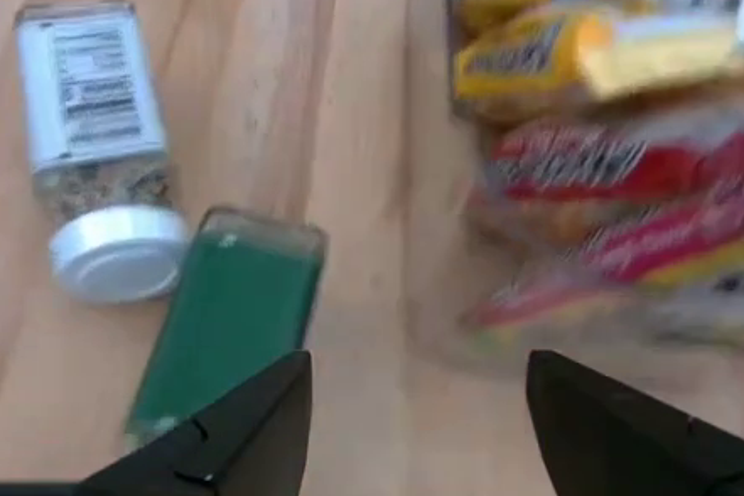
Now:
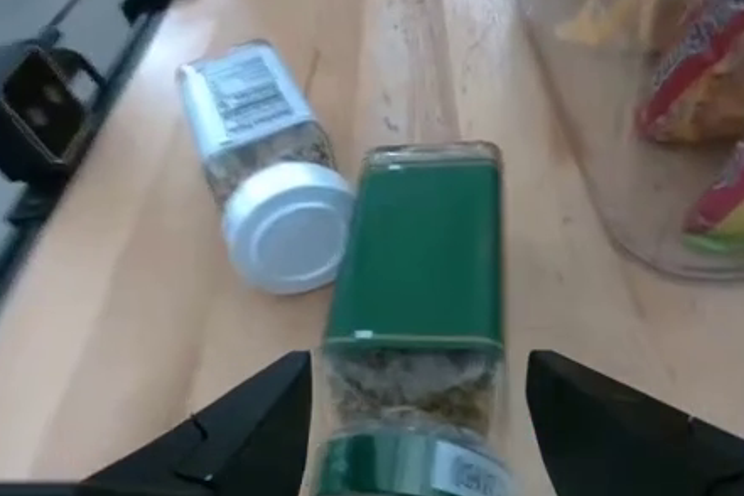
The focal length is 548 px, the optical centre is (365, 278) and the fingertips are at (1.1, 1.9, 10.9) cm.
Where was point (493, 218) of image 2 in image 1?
[303, 309]
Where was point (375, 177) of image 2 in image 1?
[210, 247]
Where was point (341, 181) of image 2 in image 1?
[180, 224]
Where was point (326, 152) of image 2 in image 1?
[169, 183]
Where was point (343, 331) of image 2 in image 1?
[149, 414]
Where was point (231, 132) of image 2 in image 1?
[72, 142]
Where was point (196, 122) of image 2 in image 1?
[33, 106]
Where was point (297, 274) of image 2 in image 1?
[121, 296]
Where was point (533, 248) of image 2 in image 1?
[342, 304]
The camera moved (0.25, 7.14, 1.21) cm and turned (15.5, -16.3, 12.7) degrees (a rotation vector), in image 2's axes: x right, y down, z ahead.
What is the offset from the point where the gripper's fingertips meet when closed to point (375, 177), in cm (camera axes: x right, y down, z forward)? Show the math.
Match in image 1: (210, 247)
Lens distortion: small
With the camera's turn undone = (210, 247) rotated by (-15.5, 16.3, -12.7) degrees = (381, 413)
Shift in y = 413 - 177 = 236 px
Pixels from centre = 413 - 278 = 135 px
Depth = (focal length × move down - pixels from centre × move ahead) / shift = (548 × 7.14 - 135 × 1.21) / 236 = (3912.72 - 163.35) / 236 = 3749.37 / 236 = 15.9 cm
Right of the camera = (x - centre x) × depth / focal length = (375 - 365) × 15.9 / 548 = 0.3 cm
Down from the camera = (y - centre y) × depth / focal length = (177 - 278) × 15.9 / 548 = -2.9 cm
From the fingertips = (right, down, depth) - fingertips = (0.3, -2.9, 15.9) - (1.1, 1.9, 10.9) = (-0.8, -4.8, 5.0) cm
Would the fingertips close on that exact spot? no
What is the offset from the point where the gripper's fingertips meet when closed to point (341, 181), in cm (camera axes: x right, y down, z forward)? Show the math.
Match in image 1: (180, 224)
Lens distortion: small
With the camera's turn undone = (180, 224) rotated by (-15.5, 16.3, -12.7) degrees = (350, 396)
Shift in y = 396 - 181 = 215 px
Pixels from centre = 396 - 278 = 118 px
Depth = (focal length × move down - pixels from centre × move ahead) / shift = (548 × 7.14 - 118 × 1.21) / 215 = (3912.72 - 142.78) / 215 = 3769.94 / 215 = 17.5 cm
Right of the camera = (x - centre x) × depth / focal length = (341 - 365) × 17.5 / 548 = -0.8 cm
Down from the camera = (y - centre y) × depth / focal length = (181 - 278) × 17.5 / 548 = -3.1 cm
From the fingertips = (right, down, depth) - fingertips = (-0.8, -3.1, 17.5) - (1.1, 1.9, 10.9) = (-1.9, -5.0, 6.6) cm
Would the fingertips close on that exact spot? no
